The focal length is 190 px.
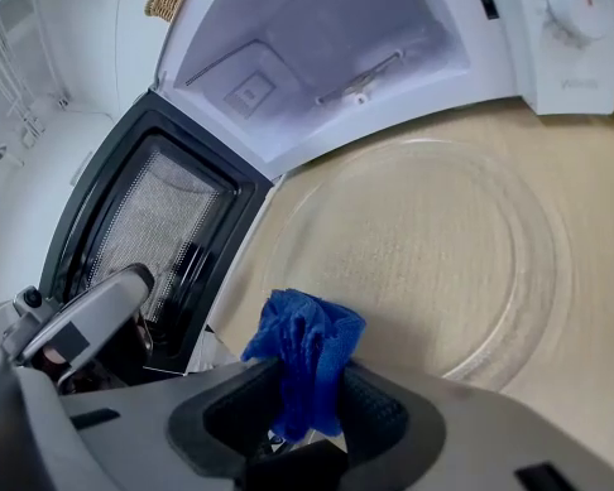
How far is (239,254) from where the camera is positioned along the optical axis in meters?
0.289

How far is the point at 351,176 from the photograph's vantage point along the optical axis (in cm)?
21.0

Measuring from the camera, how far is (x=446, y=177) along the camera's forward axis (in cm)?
13.0

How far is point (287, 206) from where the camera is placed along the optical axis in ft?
0.902

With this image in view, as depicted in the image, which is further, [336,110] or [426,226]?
[336,110]

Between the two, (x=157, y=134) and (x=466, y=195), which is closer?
(x=466, y=195)

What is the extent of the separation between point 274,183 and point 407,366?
0.309m

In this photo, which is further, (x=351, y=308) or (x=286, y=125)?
(x=286, y=125)

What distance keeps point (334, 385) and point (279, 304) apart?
0.187 feet

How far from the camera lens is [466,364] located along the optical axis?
0.226 feet

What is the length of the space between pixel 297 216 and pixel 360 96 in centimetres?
16.5

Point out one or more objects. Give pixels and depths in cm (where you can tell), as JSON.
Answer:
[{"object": "glass plate", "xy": [425, 253]}, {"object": "cloth", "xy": [305, 335], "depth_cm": 9.5}]

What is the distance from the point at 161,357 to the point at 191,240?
180 mm

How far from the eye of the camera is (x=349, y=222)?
176 mm

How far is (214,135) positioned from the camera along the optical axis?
0.806 feet

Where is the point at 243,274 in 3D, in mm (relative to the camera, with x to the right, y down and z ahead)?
(-93, 41, 268)

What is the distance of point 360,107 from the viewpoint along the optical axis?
0.188 meters

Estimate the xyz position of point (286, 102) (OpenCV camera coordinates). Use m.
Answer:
(-0.042, -0.293, 0.351)
